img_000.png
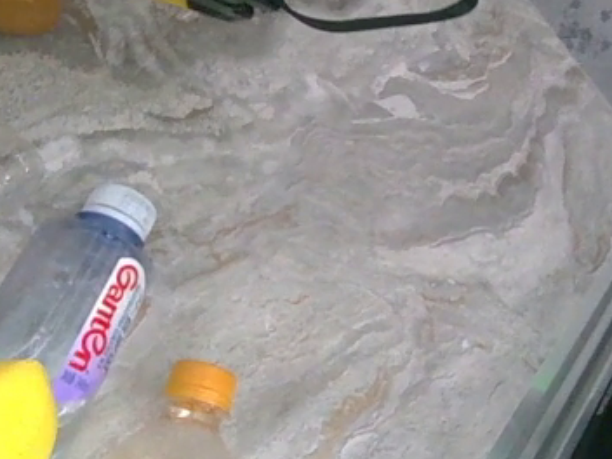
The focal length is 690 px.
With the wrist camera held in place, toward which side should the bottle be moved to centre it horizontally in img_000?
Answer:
right
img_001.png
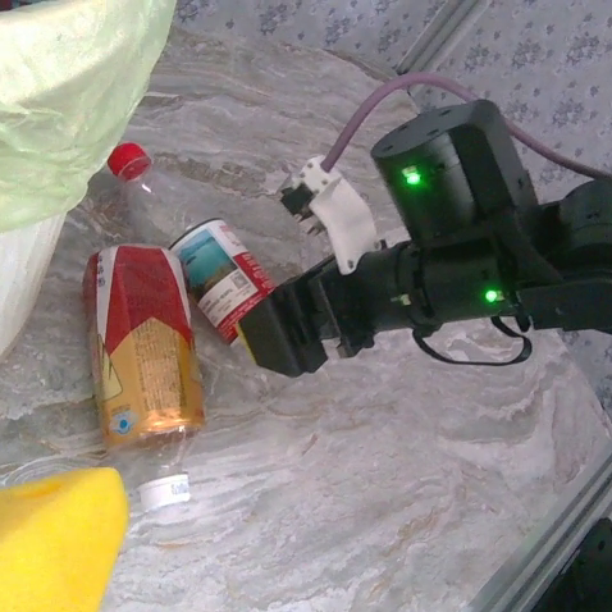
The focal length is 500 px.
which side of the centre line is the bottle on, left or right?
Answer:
left
